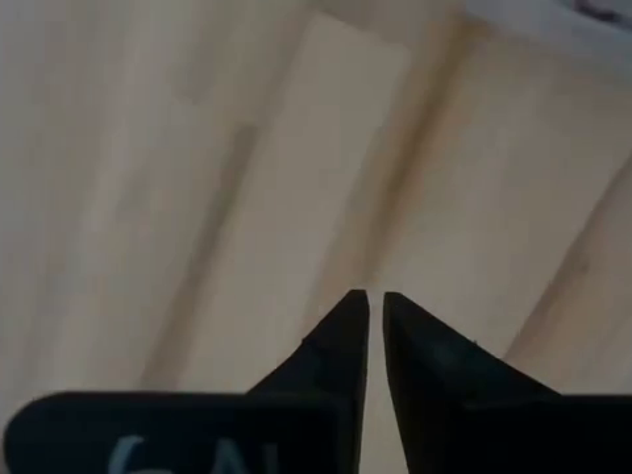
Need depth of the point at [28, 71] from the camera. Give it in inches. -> 7.0 in
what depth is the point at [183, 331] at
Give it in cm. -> 19.8 cm
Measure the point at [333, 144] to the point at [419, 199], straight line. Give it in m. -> 0.041 m
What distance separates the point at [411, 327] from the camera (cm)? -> 8.3 cm
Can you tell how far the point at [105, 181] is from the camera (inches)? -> 7.3 in
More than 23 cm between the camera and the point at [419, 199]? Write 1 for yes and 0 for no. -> 0
